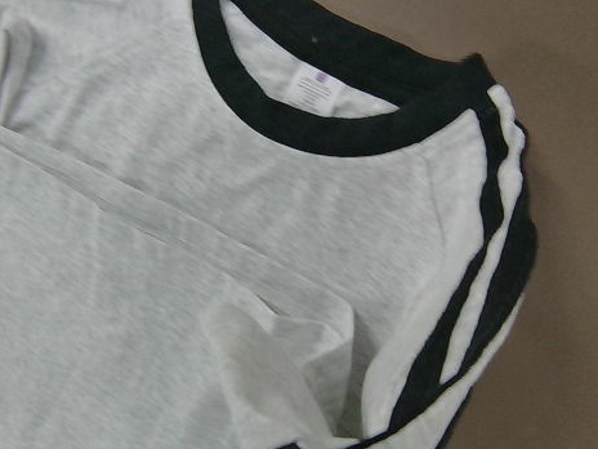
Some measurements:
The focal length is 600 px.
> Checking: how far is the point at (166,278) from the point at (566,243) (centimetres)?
19.6
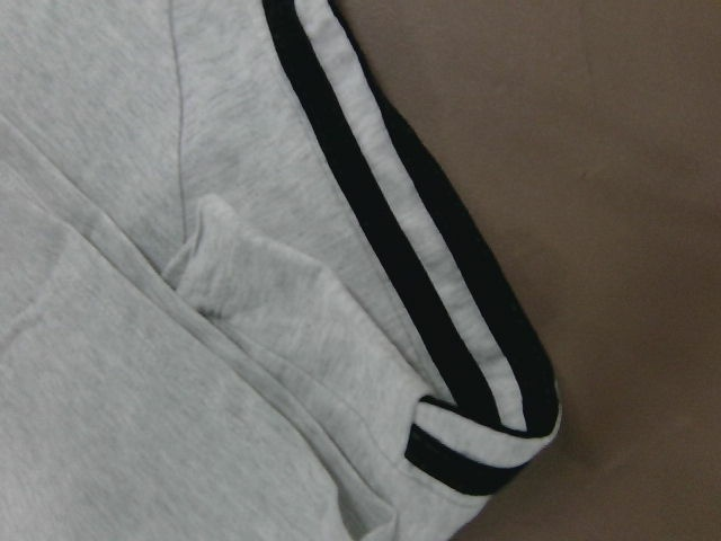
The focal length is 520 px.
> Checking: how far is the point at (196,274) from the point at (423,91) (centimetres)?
9.7
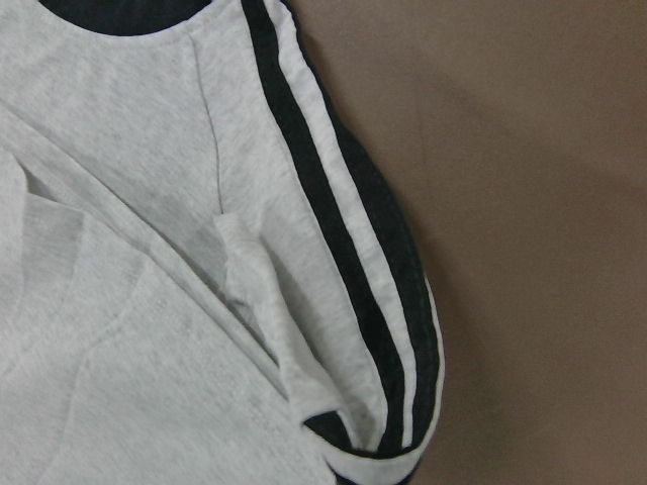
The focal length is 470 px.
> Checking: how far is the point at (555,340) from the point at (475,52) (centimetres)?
11.9
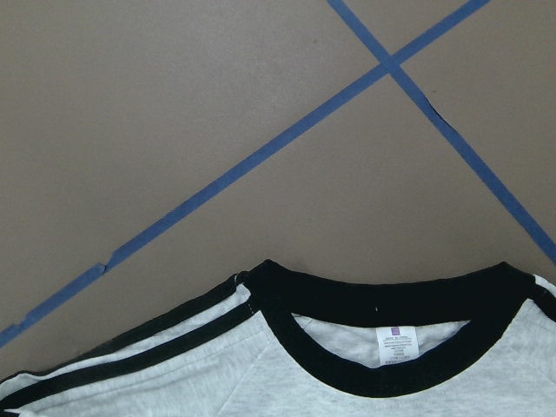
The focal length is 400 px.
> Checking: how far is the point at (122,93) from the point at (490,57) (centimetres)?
28.6
